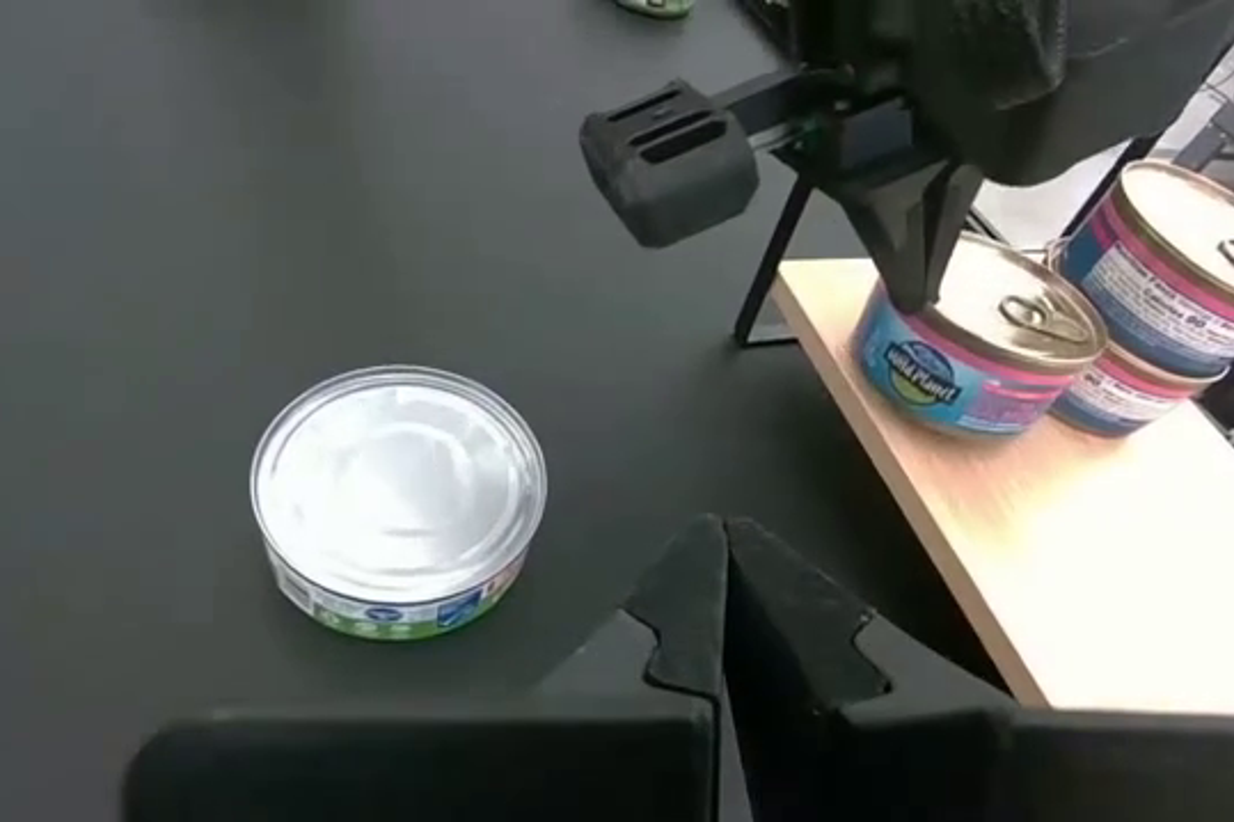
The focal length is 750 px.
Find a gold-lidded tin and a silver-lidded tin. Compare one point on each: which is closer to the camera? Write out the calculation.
Gold-lidded tin: at (976, 362), depth ≈ 26.2 cm
Silver-lidded tin: at (401, 461), depth ≈ 22.8 cm
Comparison: 22.8 < 26.2
Answer: silver-lidded tin
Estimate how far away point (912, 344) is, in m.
0.273
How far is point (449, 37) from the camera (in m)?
0.459
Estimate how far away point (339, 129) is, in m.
0.372
